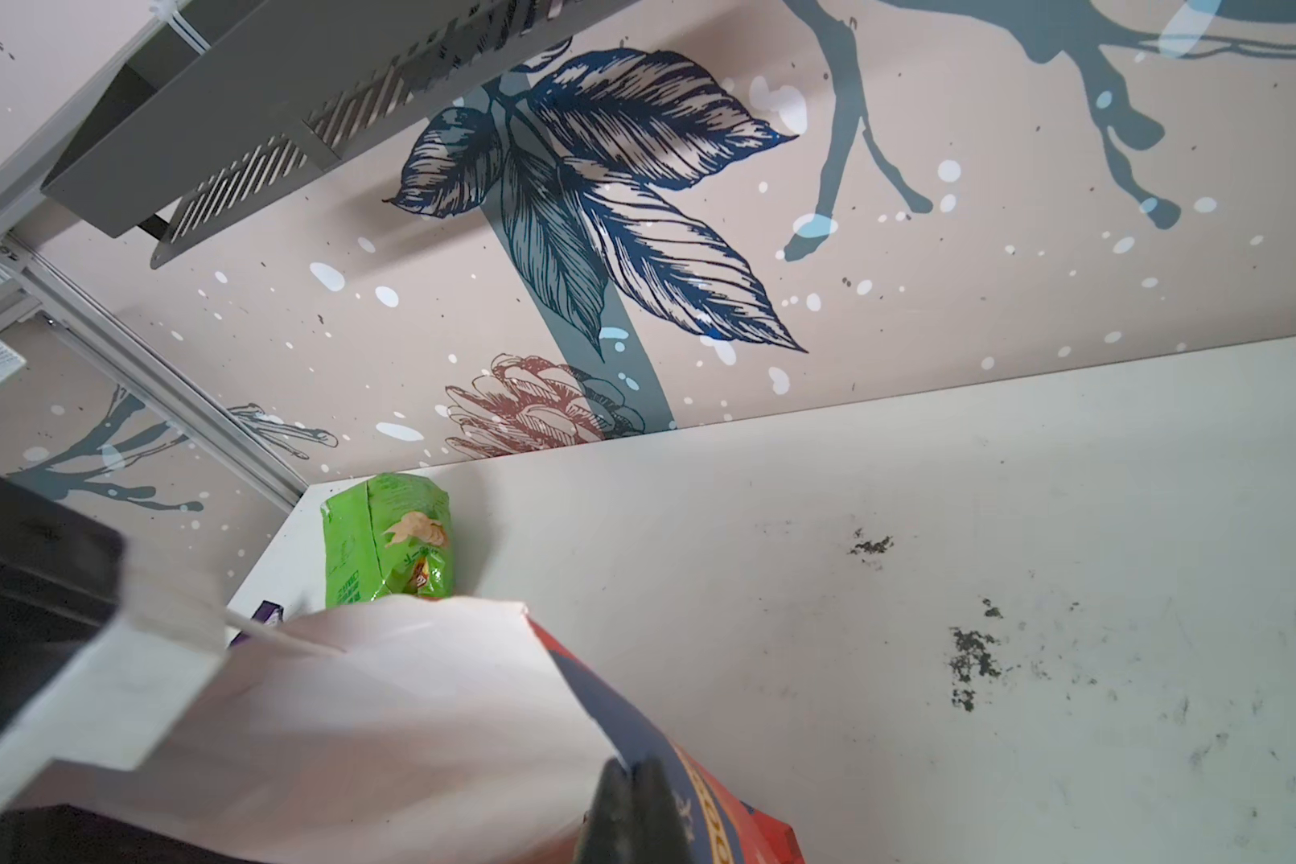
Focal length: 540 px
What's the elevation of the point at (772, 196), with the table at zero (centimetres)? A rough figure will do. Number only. 17
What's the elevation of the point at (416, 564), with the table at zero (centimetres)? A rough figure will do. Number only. 6
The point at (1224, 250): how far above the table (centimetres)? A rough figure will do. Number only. 6
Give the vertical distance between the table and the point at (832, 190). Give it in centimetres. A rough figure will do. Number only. 17
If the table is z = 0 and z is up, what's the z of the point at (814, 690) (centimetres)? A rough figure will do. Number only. 0
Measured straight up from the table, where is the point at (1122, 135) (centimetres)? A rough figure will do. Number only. 15
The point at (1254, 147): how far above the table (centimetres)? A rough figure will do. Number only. 12
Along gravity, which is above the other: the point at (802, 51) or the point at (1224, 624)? point at (802, 51)
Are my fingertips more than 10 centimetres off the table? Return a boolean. True.
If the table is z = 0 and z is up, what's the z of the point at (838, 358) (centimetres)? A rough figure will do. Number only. 3
